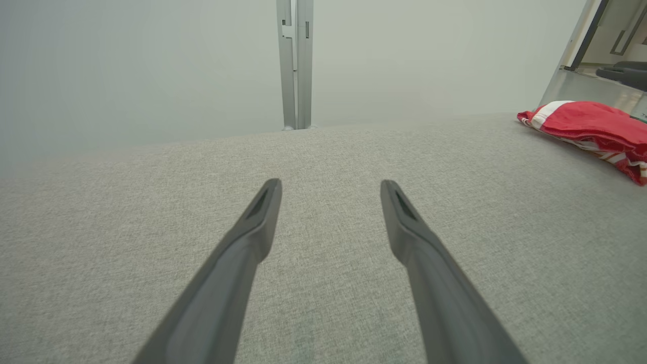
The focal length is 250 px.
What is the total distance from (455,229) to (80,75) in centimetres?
74.9

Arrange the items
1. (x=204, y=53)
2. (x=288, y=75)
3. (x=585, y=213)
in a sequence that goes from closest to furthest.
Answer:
(x=585, y=213), (x=204, y=53), (x=288, y=75)

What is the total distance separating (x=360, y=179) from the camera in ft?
0.89

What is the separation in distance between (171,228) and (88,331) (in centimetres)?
8.4

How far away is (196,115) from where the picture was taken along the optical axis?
2.039ft

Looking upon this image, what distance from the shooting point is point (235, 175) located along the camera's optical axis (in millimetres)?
271

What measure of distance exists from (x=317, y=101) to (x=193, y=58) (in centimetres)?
31.6

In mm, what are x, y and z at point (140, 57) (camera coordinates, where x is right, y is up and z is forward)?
(-398, 253, 521)

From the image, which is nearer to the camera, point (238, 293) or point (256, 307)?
point (238, 293)

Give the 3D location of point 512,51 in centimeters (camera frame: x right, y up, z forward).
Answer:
(61.2, 39.5, 77.3)

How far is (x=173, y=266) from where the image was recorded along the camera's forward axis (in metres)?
0.18

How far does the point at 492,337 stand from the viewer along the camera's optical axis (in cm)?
5.1

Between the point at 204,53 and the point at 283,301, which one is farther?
the point at 204,53

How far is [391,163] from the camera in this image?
0.30 meters

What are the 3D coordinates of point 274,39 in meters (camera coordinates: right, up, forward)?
(-0.116, 0.317, 0.577)

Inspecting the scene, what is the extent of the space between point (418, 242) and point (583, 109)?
19.34 inches

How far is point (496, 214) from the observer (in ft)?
0.77

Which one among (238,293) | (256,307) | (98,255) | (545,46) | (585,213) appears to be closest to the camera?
(238,293)

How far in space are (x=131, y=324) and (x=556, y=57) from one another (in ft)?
4.19

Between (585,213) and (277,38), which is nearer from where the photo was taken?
(585,213)

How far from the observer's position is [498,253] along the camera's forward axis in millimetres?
198

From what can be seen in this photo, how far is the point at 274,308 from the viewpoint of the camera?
0.16m

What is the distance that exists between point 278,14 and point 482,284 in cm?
61.9
